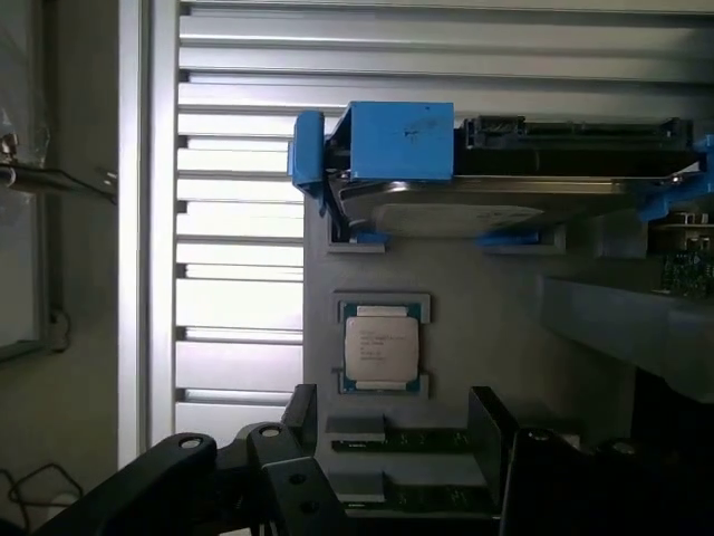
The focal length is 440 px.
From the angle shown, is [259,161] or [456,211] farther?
[259,161]

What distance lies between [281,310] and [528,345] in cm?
15.2

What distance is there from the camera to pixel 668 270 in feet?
0.77

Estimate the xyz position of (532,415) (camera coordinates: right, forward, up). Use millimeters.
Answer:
(108, 266, -87)

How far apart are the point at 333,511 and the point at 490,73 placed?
265 millimetres

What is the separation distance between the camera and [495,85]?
265 millimetres

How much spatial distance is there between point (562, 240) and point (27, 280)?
117.5 centimetres

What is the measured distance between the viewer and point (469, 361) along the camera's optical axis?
26.6 centimetres

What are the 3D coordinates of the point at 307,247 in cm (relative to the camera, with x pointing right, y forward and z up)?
(-2.9, 26.6, 1.6)

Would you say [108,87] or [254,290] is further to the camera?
[108,87]

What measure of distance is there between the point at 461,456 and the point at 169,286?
209mm

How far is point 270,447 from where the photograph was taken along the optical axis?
9.5 cm

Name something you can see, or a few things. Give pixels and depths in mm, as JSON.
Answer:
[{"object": "blue-framed hard drive", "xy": [502, 178], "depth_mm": 117}, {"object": "cpu", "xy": [380, 347], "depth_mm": 254}]

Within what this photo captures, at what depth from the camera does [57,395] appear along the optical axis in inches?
44.68

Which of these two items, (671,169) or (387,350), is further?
(387,350)

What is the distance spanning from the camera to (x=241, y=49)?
0.27 meters

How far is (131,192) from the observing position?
0.892 feet

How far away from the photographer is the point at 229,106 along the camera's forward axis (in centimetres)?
27.1
